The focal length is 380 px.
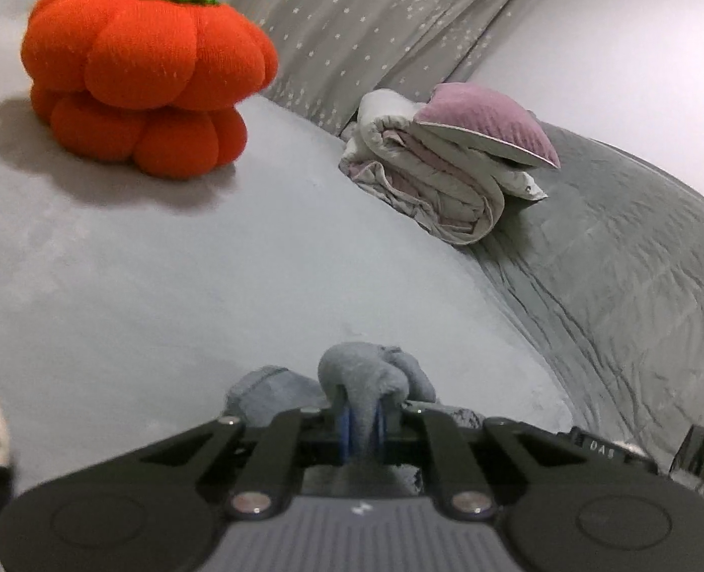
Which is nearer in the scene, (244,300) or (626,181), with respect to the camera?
(244,300)

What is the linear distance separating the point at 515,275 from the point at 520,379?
44.1cm

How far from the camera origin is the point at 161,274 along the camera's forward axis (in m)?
0.316

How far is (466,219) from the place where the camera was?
3.430 ft

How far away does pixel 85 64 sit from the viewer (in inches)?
10.87

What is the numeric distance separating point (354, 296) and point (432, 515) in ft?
1.468

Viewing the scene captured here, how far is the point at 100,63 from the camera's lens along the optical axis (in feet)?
0.899

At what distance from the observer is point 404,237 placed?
2.771 feet

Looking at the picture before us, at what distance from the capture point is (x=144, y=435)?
0.201 meters

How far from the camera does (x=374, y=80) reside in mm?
1912

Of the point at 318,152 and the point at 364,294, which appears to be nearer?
the point at 364,294

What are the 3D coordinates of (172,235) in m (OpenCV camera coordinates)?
(-0.192, -0.056, 0.369)

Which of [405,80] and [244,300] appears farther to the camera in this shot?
[405,80]

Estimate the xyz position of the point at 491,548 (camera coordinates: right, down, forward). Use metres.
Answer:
(0.021, 0.040, 0.045)

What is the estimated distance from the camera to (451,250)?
3.298 feet

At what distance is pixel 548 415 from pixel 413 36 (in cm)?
202.9

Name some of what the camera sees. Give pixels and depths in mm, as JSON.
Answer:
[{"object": "orange pumpkin cushion", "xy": [143, 75], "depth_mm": 308}, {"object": "grey star-speckled curtain", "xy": [366, 13], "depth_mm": 1669}, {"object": "pale grey bed", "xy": [189, 270], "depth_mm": 346}]

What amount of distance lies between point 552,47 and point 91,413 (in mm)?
2256
